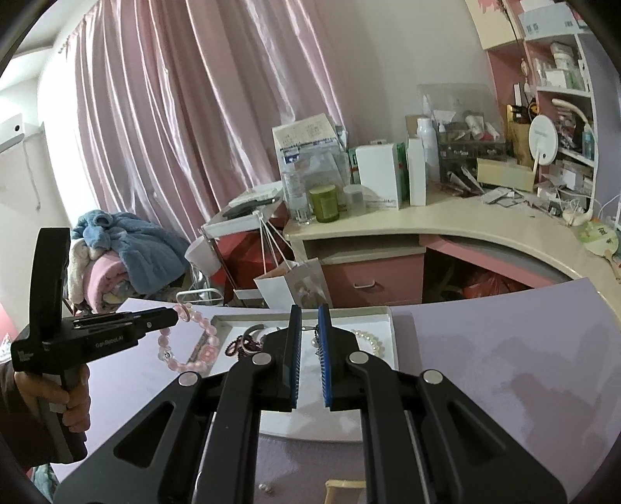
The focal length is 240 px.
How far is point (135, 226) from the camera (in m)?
0.98
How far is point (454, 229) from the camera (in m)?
0.51
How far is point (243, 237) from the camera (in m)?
0.82
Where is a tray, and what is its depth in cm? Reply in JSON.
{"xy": [311, 422], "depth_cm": 22.3}
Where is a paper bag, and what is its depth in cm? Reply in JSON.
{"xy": [294, 282], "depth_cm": 65.7}
